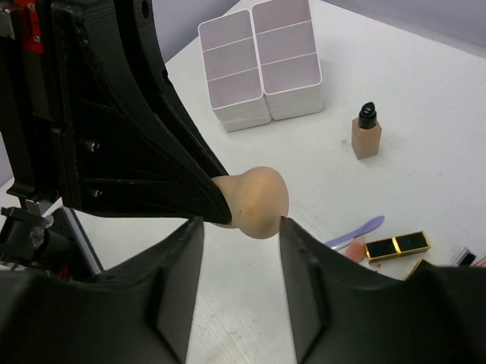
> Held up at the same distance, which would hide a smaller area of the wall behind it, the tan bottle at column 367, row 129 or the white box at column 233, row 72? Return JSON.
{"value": "the tan bottle"}
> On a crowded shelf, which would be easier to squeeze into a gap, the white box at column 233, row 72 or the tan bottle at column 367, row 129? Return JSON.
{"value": "the tan bottle"}
